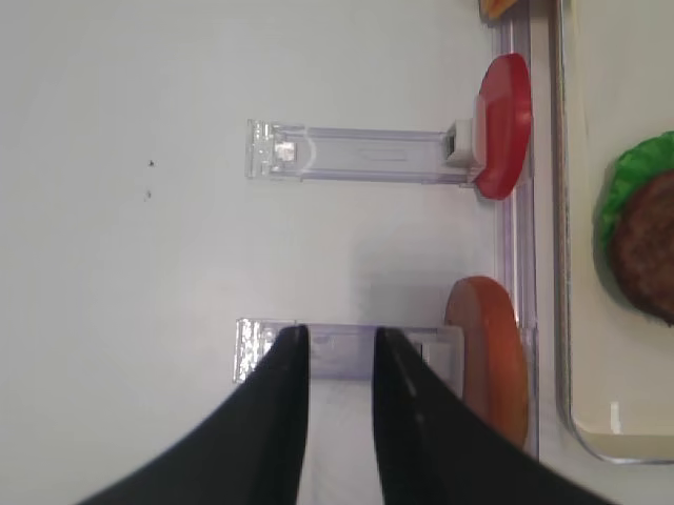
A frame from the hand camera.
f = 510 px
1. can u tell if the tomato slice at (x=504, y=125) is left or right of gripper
Right.
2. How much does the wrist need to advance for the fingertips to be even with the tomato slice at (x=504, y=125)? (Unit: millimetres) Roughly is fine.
About 177 mm.
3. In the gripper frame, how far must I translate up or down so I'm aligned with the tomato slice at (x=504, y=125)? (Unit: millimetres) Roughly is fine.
Up 20 mm.
